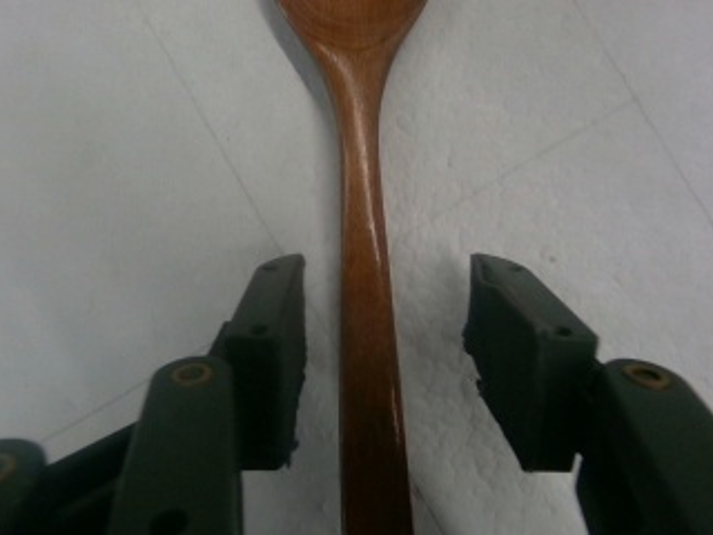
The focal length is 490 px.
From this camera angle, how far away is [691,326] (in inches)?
4.59

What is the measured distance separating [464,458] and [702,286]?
7.0 centimetres

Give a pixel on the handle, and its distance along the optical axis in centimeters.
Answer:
(366, 235), 10.1 centimeters

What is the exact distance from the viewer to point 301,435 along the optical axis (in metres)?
0.115

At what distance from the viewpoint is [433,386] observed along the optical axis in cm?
11.5

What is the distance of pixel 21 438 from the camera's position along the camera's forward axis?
4.48 inches

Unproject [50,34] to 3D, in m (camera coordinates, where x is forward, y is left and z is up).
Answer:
(0.115, 0.074, 0.057)

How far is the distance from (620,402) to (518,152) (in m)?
0.071

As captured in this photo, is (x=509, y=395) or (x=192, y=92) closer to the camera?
(x=509, y=395)

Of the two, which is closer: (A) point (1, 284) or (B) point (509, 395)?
(B) point (509, 395)

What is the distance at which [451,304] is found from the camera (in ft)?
0.379

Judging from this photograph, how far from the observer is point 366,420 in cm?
9.0

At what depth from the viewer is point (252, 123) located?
11.5 cm

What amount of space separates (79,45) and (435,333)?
0.110 m

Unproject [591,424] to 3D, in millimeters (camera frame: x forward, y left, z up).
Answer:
(68, -33, -22)

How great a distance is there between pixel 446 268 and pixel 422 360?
22 mm

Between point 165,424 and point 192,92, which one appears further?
point 192,92

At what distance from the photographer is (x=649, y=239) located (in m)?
0.117
